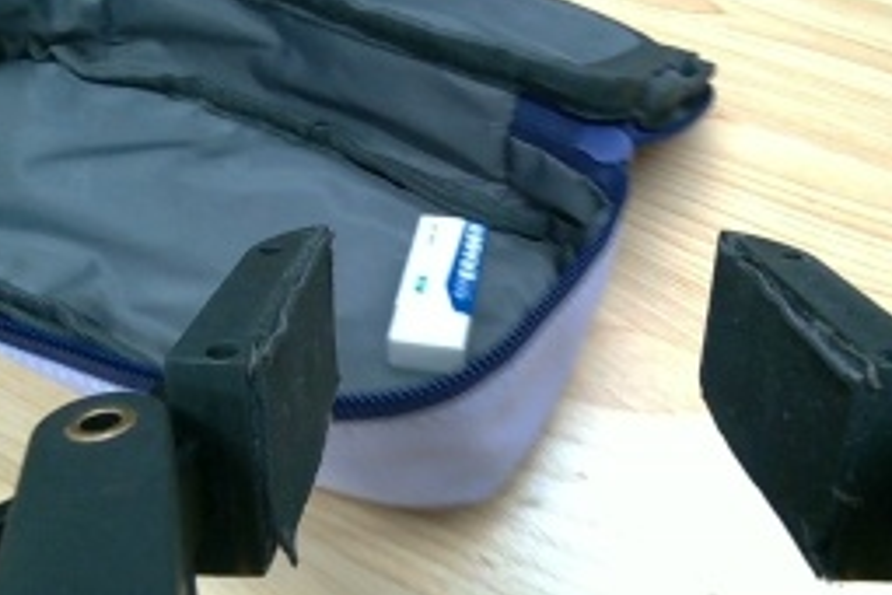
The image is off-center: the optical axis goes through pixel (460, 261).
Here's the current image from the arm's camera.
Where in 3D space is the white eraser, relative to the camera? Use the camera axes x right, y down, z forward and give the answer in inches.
[-0.3, 0.6, 6.9]
